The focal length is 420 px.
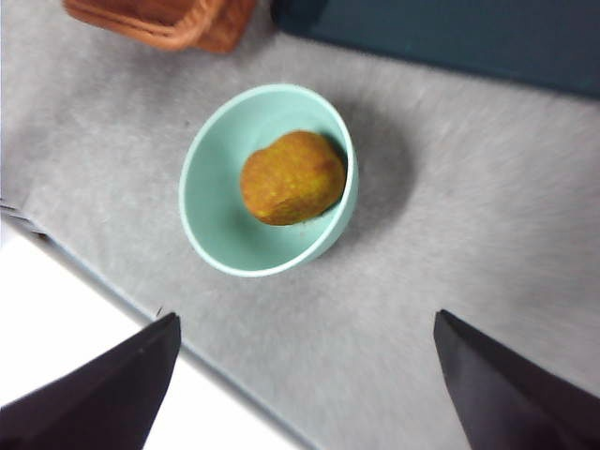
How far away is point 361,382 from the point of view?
25.6 cm

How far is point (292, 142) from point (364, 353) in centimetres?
13.8

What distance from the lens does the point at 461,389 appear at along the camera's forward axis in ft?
0.342

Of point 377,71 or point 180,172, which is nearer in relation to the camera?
point 377,71

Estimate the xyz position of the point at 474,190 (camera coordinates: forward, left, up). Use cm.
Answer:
(25.2, -10.0, 2.0)

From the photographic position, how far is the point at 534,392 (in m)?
0.078

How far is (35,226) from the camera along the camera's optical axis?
42.3cm

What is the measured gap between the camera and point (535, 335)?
0.224 metres

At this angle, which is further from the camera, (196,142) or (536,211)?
(196,142)

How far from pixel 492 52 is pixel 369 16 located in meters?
0.092

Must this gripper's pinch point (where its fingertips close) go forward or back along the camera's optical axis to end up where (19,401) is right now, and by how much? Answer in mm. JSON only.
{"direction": "back", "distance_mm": 46}

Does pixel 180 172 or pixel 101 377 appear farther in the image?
pixel 180 172

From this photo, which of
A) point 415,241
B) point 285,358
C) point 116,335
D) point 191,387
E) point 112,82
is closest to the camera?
point 415,241

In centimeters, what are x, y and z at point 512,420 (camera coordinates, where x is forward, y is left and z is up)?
(8.4, -4.0, -3.9)

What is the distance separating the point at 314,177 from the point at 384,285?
0.080 metres

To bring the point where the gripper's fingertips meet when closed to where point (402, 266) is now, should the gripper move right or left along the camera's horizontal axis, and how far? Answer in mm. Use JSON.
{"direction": "right", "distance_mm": 58}

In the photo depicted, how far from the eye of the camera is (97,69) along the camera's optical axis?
1.408ft

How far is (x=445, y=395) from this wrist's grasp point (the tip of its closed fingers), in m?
0.150

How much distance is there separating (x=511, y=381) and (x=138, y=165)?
0.360 metres

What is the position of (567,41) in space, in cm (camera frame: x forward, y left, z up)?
(24.5, -15.1, 10.6)

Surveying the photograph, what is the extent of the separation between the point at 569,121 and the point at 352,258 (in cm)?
14.7

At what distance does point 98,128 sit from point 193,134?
4.66 inches

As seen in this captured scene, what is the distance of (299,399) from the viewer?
0.271 metres

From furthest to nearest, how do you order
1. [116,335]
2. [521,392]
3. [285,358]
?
[116,335] → [285,358] → [521,392]

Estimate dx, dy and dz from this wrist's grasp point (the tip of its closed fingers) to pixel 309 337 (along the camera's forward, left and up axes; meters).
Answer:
(0.153, -0.001, -0.045)

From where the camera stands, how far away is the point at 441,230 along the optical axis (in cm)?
25.6

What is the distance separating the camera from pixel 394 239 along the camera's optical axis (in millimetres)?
267
